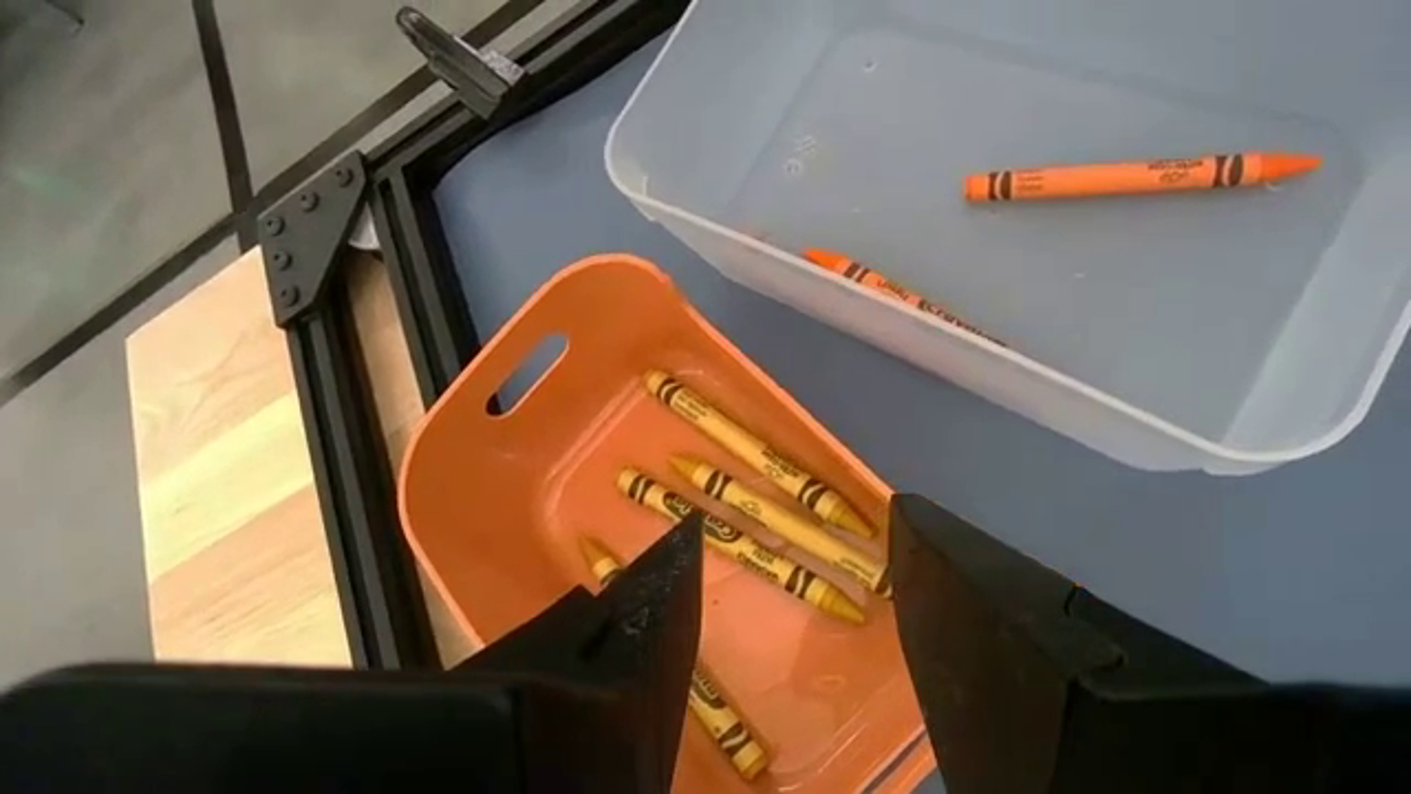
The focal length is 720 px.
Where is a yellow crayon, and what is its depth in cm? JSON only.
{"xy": [669, 389], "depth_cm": 24.4}
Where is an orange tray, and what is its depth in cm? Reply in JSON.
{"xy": [512, 473], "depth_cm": 24.1}
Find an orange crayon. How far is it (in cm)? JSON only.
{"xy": [1246, 168], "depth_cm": 20.1}
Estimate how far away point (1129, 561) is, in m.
0.19
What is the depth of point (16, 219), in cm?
216.6
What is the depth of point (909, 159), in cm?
24.5
